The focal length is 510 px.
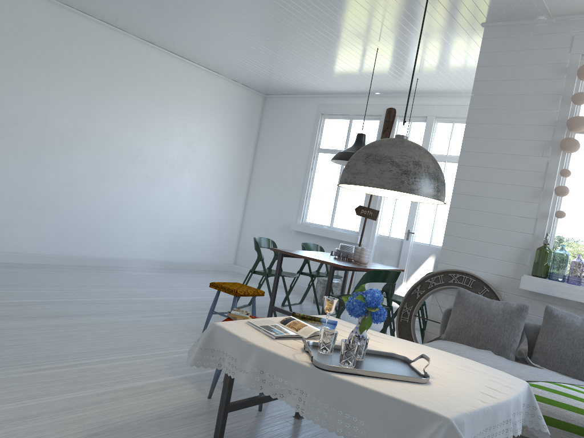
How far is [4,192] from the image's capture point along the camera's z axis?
6.84 meters

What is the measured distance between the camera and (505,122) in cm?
502

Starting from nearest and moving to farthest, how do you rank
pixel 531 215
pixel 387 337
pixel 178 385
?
pixel 387 337
pixel 178 385
pixel 531 215

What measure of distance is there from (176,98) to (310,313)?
14.3 ft

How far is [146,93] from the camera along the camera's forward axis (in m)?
8.26

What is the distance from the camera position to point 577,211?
461 centimetres

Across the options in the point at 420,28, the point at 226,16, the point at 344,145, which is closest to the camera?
the point at 420,28

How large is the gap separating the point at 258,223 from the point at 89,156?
141 inches

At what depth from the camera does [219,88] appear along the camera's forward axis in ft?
30.9

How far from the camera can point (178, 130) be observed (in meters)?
8.86

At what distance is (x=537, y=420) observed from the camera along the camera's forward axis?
275cm

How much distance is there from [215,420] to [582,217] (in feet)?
12.0

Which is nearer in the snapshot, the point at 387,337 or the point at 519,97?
the point at 387,337

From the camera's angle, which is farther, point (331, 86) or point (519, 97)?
point (331, 86)

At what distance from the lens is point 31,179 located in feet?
23.2

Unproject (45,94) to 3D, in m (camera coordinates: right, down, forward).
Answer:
(-3.43, -1.86, 7.05)

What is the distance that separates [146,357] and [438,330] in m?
2.92

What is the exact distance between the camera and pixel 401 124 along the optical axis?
27.6ft

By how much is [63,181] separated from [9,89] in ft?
4.64

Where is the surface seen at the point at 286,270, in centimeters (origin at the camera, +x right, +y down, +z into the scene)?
(-11, 80, 959)

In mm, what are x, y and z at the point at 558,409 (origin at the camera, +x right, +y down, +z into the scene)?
(1724, 1177, 3277)

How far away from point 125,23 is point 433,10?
457cm

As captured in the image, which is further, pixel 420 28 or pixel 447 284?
pixel 420 28
